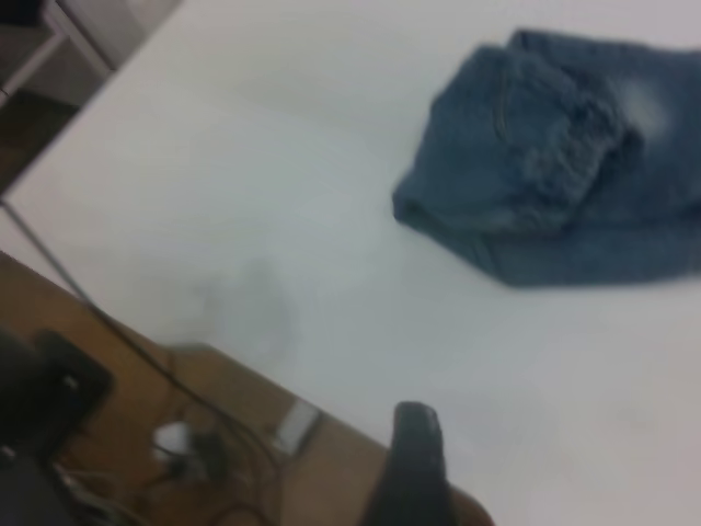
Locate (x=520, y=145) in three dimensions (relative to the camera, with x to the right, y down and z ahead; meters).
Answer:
(0.162, -0.114, 0.616)

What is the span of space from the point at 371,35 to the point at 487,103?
0.850 ft

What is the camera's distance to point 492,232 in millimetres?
621

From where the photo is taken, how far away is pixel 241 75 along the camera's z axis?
889 millimetres

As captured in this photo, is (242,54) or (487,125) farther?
(242,54)

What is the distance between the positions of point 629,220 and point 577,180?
0.06 meters

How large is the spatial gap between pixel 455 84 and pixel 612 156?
0.17 metres

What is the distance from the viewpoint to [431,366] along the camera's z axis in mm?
612

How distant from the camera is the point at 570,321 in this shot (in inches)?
23.26

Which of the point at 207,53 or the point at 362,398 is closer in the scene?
the point at 362,398

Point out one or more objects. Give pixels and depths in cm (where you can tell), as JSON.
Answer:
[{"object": "pants", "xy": [558, 164], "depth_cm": 59.7}, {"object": "wooden floor", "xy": [240, 487]}]

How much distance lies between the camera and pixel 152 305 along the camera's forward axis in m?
0.74

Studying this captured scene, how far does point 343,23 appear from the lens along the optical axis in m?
0.87

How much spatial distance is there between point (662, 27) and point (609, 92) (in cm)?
13.3

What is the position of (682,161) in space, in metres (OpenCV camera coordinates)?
(0.301, -0.095, 0.598)

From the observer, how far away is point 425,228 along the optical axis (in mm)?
665

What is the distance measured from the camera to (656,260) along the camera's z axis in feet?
1.91

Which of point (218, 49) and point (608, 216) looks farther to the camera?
point (218, 49)
